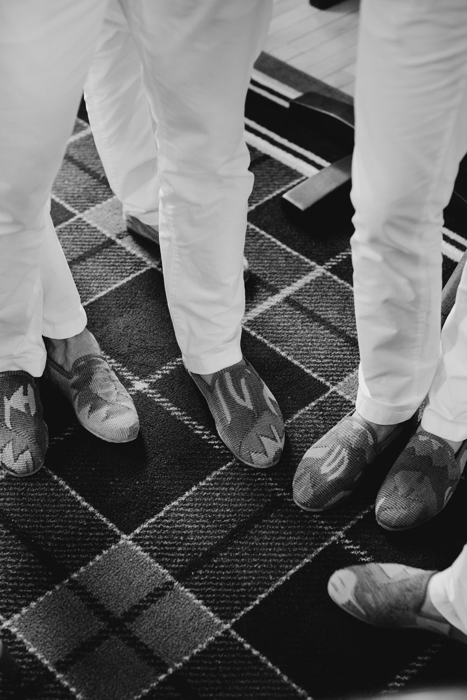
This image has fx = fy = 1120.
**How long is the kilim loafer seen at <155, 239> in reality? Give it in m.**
Roughly 0.26 m.

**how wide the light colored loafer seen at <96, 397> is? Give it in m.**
Roughly 0.09 m.

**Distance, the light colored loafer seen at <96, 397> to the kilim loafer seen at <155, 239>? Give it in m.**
Roughly 0.44 m.

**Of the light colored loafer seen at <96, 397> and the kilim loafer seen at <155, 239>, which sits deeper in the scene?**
The kilim loafer.

